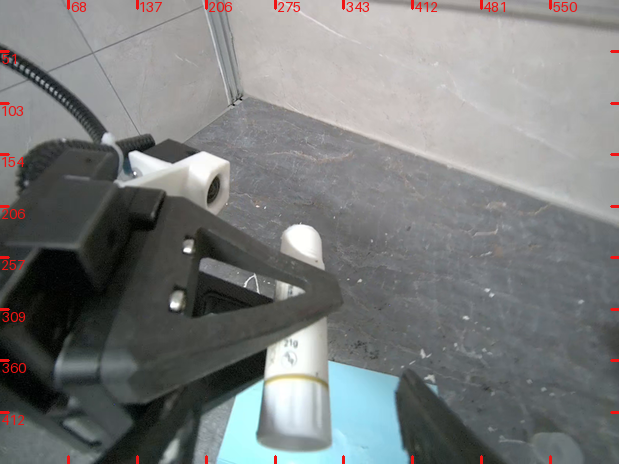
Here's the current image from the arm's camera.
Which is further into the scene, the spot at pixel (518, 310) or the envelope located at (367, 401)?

the spot at pixel (518, 310)

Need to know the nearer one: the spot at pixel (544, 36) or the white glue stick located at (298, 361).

the white glue stick located at (298, 361)

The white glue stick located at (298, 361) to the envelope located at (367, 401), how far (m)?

0.247 metres

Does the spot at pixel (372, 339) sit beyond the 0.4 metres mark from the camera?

no

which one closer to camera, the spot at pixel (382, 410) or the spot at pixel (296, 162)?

the spot at pixel (382, 410)

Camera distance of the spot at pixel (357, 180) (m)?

0.489 metres

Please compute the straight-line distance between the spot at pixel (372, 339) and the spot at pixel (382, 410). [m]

0.070 metres

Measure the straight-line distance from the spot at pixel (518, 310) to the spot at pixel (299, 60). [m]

0.583 metres

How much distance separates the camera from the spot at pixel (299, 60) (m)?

0.573 metres

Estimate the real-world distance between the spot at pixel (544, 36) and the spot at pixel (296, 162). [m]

0.394 metres

